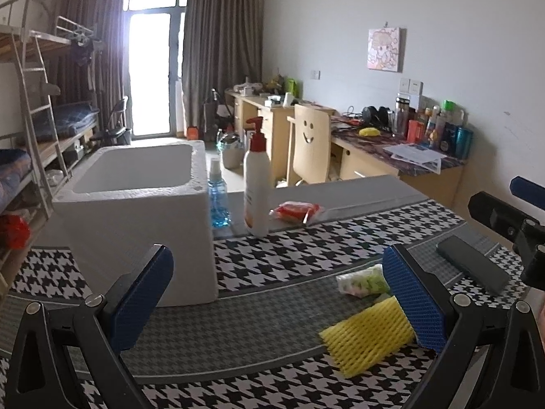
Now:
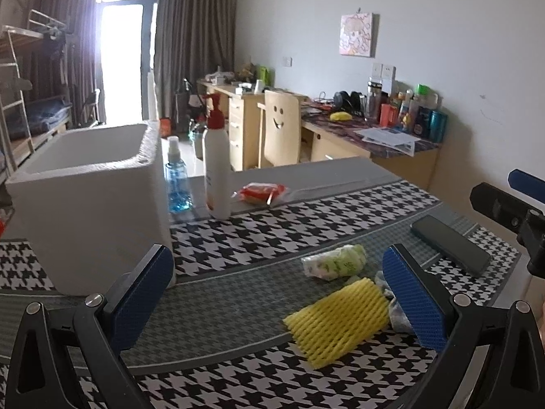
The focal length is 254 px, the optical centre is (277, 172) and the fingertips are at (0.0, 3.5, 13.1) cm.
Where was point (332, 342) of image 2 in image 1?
[363, 354]
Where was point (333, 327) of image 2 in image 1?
[364, 341]
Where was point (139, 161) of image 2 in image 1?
[194, 188]
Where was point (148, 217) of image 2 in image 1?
[201, 238]
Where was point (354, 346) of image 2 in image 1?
[382, 358]
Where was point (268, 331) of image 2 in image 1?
[305, 344]
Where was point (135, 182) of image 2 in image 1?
[189, 207]
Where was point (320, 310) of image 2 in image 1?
[353, 325]
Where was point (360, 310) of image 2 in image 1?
[389, 325]
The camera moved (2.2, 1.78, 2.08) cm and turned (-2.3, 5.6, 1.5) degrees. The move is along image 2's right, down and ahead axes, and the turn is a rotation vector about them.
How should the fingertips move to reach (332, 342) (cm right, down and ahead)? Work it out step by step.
Match in image 1: (363, 354)
Lens distortion: too large to triangulate
Estimated depth ≈ 20.2 cm
Right of the camera ≈ 5.4 cm
Down from the camera ≈ 16.5 cm
From the fingertips = (right, down, depth) - fingertips = (5.4, 16.5, 20.2) - (0.0, 3.5, 13.1) = (5.4, 13.0, 7.1) cm
Would closing now pinch that exact spot? no
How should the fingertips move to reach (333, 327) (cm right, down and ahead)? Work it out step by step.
Match in image 1: (364, 341)
Lens distortion: too large to triangulate
Estimated depth ≈ 21.4 cm
Right of the camera ≈ 5.6 cm
Down from the camera ≈ 15.5 cm
From the fingertips = (right, down, depth) - fingertips = (5.6, 15.5, 21.4) - (0.0, 3.5, 13.1) = (5.6, 12.0, 8.3) cm
Would closing now pinch that exact spot? no
